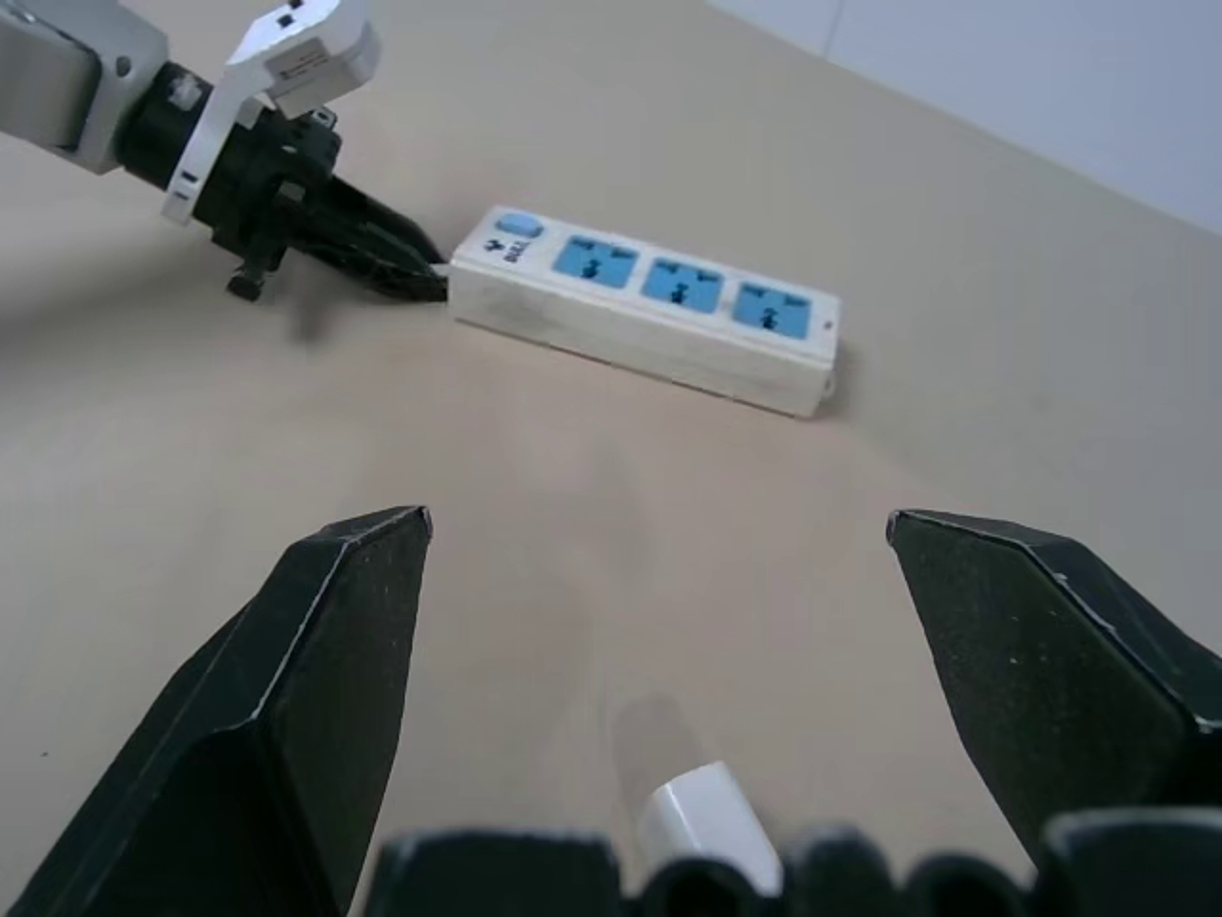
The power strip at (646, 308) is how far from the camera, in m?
~0.334 m

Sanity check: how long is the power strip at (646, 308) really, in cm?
~17.7 cm

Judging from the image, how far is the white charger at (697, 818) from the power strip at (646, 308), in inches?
~8.5 in

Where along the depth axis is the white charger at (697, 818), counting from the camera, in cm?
~18.6 cm

